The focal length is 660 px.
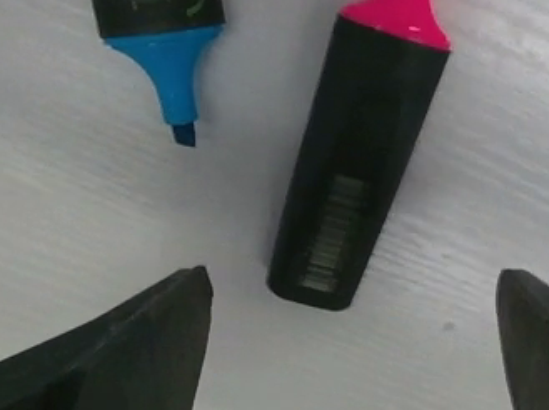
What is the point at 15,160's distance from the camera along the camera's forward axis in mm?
173

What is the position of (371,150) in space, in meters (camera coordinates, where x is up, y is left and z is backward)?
(0.013, -0.023, -0.154)

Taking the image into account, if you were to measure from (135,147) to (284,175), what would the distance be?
0.123 ft

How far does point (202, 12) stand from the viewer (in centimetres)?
14.4

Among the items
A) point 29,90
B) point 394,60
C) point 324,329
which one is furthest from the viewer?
point 324,329

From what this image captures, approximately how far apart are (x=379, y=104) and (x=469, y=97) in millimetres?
28

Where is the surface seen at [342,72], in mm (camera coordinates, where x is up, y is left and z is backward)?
(30, -16, -148)

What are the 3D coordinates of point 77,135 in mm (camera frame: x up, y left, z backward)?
(17, 47, -170)

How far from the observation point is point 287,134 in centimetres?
16.7

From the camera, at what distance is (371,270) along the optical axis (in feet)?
0.588

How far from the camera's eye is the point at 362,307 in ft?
0.602

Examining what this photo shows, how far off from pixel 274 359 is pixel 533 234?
3.23 inches

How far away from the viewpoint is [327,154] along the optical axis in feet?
0.509

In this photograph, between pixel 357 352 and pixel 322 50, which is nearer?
pixel 322 50

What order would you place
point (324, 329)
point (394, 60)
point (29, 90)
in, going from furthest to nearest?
point (324, 329), point (29, 90), point (394, 60)

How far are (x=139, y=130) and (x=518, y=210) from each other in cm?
10.1

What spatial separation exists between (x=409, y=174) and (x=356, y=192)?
0.063 ft

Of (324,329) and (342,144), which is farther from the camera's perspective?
(324,329)

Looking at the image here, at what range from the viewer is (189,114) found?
0.511 ft

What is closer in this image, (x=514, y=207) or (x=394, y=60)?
(x=394, y=60)

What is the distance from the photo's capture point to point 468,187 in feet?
0.556

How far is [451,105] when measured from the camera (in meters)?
0.162

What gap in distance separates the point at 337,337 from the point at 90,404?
101mm
